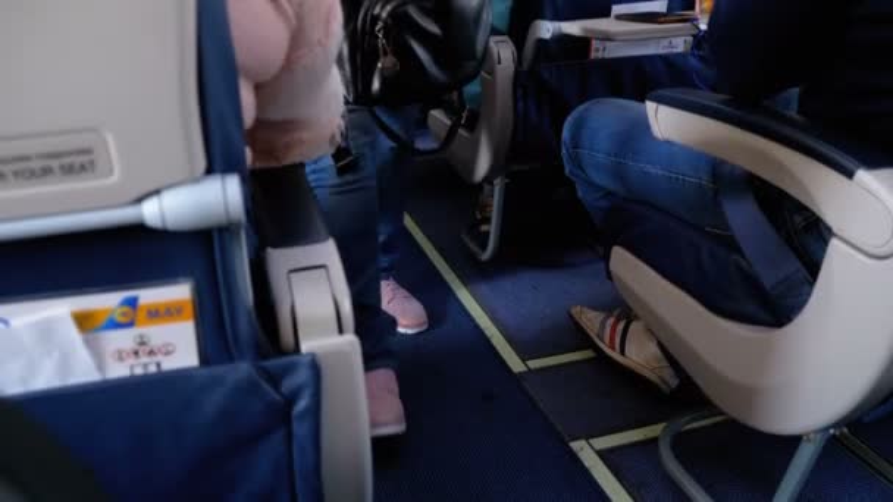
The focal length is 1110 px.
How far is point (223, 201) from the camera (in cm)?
109.2
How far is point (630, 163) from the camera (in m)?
1.823
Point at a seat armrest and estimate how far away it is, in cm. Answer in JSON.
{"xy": [300, 259], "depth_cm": 123.0}
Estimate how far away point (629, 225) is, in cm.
184.4
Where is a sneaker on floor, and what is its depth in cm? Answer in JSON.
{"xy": [627, 344], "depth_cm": 214.3}
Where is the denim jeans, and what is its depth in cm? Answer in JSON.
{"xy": [667, 175], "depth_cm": 175.7}
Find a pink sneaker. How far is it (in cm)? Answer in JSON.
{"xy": [384, 404], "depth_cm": 197.3}
